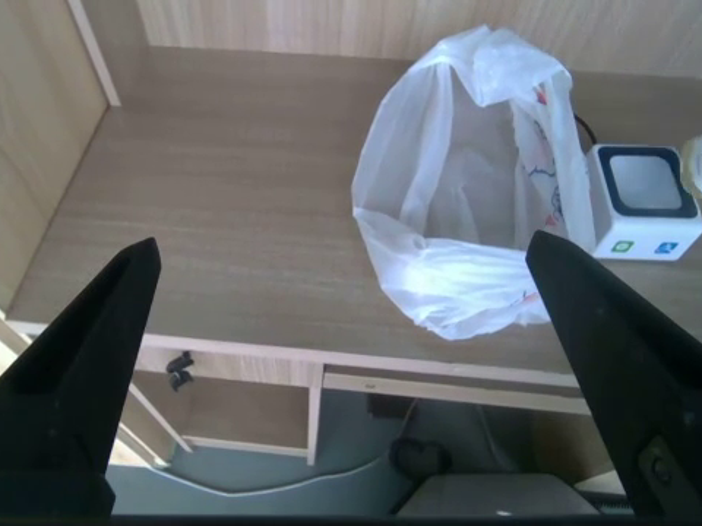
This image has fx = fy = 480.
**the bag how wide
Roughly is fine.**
22 centimeters

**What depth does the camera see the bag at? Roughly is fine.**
56 centimeters

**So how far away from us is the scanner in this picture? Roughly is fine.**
49 centimeters

